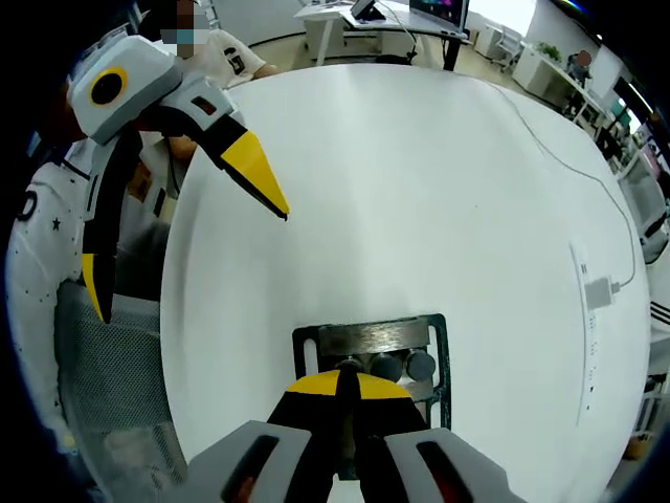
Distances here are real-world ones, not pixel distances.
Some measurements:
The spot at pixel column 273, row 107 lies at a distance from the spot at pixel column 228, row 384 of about 39.3 centimetres.
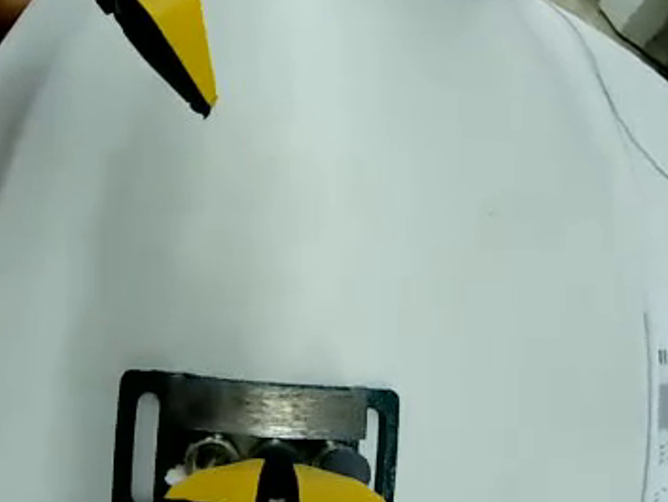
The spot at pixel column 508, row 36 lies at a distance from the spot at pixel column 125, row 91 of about 36.8 centimetres.
